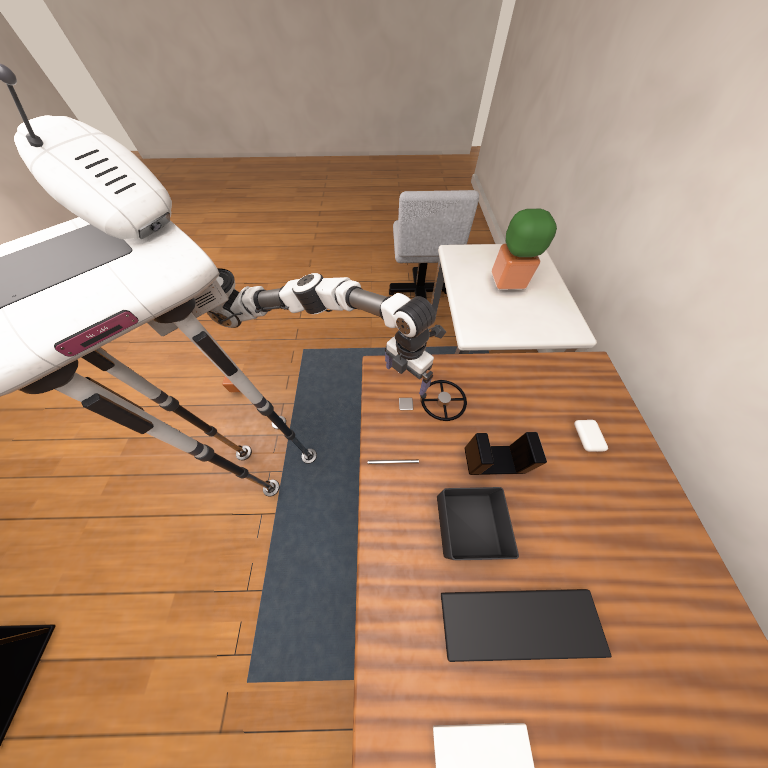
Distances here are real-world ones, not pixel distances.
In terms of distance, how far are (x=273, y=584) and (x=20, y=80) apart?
5.16m

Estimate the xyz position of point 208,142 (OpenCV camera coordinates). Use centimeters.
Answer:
(-258.1, -355.2, 395.7)

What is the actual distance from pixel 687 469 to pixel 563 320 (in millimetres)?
822

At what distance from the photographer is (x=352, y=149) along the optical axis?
13.323ft

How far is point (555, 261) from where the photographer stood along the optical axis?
2.01m

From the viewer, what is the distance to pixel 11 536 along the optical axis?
1518 mm

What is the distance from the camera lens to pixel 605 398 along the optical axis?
1086 millimetres

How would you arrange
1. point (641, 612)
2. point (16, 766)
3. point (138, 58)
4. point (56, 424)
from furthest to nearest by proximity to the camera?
1. point (138, 58)
2. point (56, 424)
3. point (16, 766)
4. point (641, 612)

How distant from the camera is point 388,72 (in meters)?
3.41

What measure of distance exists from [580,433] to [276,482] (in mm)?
1581

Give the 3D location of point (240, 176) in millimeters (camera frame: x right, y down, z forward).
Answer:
(-2018, -2918, 3784)

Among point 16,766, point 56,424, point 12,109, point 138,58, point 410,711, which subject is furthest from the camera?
point 138,58

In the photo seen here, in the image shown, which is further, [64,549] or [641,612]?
[64,549]

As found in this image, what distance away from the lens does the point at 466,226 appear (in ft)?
5.66

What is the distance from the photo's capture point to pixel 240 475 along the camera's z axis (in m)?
1.27

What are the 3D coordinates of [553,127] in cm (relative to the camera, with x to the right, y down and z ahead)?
(126.3, -191.2, 200.6)

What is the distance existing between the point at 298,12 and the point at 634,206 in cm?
426.8

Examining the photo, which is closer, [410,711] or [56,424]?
[410,711]

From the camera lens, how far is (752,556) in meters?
0.96

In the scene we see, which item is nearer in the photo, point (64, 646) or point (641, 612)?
point (641, 612)

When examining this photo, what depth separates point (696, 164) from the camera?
1110mm

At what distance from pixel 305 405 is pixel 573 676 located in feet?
5.64

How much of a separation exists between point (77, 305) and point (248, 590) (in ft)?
4.93
